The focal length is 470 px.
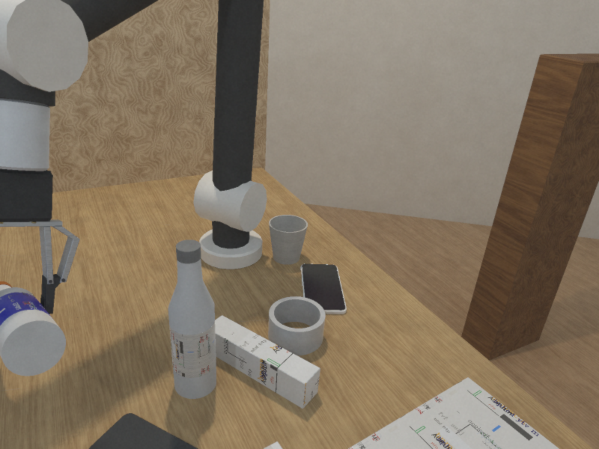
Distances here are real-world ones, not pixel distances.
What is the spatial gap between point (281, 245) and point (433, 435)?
18.43 inches

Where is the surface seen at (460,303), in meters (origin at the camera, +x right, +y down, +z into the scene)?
(0.842, 0.412, 2.470)

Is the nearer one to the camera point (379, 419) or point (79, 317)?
point (379, 419)

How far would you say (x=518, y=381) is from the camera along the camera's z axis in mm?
1998

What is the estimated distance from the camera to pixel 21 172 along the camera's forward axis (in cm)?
55.5

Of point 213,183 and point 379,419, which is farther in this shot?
point 213,183

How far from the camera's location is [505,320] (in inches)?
79.04

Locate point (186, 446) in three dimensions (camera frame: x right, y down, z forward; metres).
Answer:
(-0.140, 0.276, 0.588)

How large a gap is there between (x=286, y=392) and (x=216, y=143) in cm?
46.8

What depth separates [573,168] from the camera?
1746 millimetres

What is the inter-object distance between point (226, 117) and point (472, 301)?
163.8 cm

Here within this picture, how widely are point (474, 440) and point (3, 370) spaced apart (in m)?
0.67

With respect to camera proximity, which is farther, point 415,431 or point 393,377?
point 393,377

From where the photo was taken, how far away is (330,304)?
86.3cm

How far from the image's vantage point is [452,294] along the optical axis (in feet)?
8.33

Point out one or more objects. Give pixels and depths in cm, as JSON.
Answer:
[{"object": "box", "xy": [266, 362], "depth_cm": 67.1}, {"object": "bottle", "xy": [192, 326], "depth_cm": 60.6}, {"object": "cup", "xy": [287, 241], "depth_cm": 95.5}]

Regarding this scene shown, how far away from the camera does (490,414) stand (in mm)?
656

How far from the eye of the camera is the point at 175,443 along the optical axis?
0.59m
